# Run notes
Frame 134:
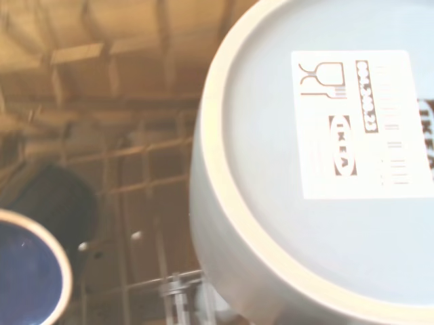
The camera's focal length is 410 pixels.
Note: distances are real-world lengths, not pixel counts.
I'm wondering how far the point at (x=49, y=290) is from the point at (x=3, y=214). Approximately 53mm.
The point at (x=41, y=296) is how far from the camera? Approximately 241mm.
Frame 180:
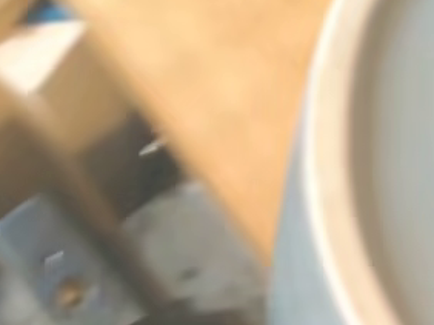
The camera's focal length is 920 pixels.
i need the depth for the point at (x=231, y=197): Approximately 172mm.
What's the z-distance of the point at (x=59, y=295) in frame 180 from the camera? Approximately 234mm.
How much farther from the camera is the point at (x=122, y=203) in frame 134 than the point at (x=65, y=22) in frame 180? 115mm.
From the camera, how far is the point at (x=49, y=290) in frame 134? Approximately 240mm.
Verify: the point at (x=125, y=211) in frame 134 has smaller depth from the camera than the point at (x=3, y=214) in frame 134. No.
